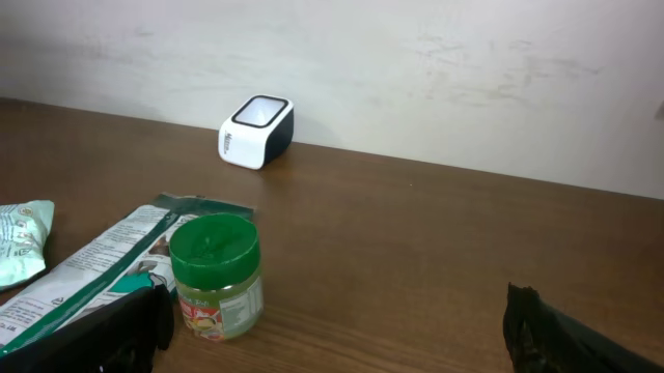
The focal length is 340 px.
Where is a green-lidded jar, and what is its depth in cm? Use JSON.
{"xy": [215, 249], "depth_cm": 24.7}
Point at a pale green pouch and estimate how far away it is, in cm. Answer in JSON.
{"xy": [26, 218], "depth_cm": 31.6}
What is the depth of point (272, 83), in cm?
62.5
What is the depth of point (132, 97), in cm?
71.4
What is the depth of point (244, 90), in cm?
64.5
